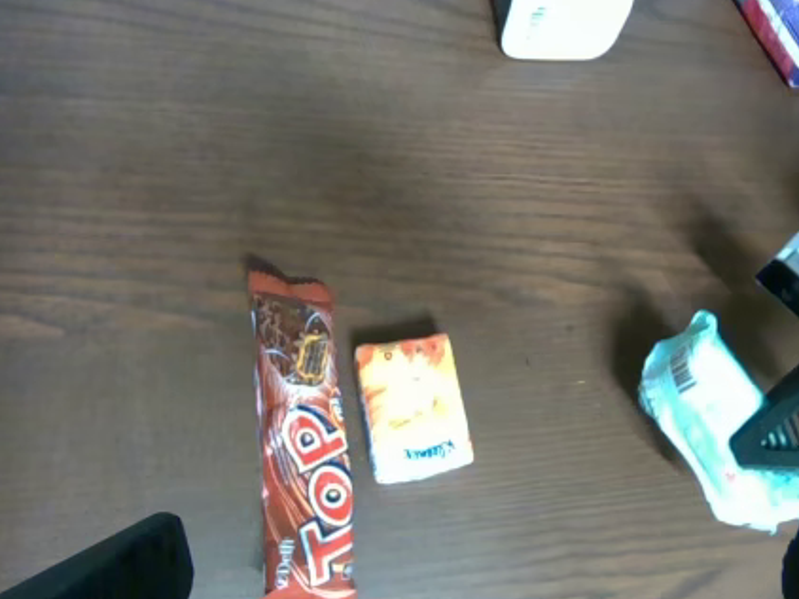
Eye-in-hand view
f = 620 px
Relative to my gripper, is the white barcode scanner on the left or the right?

right

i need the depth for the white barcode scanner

42.2 centimeters

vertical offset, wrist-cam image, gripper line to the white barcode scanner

7.7 centimeters up

